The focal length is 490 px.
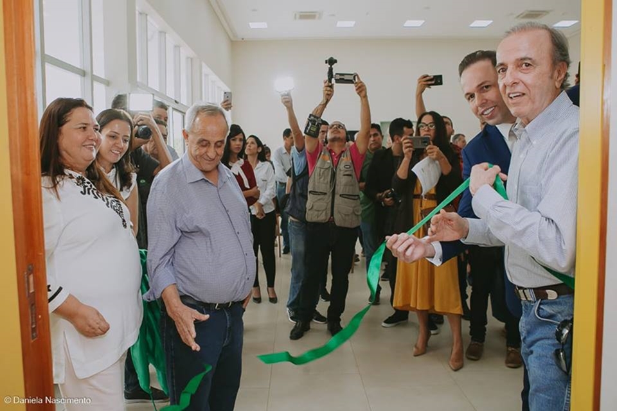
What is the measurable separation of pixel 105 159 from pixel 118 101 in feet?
3.90

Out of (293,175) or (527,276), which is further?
(293,175)

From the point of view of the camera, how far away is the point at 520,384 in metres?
3.05

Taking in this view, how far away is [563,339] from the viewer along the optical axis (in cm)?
124

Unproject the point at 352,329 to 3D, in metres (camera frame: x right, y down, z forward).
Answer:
(0.15, 0.42, 1.65)

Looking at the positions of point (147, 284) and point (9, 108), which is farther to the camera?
point (147, 284)

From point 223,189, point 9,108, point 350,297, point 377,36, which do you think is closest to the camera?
point 9,108

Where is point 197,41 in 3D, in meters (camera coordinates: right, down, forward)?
(-2.04, -3.02, 8.98)

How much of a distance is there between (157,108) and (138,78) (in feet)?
8.28

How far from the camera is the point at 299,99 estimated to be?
1334 centimetres

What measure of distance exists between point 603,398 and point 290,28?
12341 mm

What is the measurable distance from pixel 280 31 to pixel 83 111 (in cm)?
1157

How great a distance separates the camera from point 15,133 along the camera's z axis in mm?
1051

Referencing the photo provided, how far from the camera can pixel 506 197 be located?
60.0 inches

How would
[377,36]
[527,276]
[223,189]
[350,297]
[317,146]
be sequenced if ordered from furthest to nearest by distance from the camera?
[377,36], [350,297], [317,146], [223,189], [527,276]

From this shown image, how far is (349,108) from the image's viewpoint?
1340 centimetres

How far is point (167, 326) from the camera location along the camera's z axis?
1923 mm

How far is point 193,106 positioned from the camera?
2029mm

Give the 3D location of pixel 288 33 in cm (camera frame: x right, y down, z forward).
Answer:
(-51, -452, 1277)

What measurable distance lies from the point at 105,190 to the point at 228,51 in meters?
11.7

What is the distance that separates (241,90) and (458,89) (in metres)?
5.98

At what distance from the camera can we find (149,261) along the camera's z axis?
6.09 ft
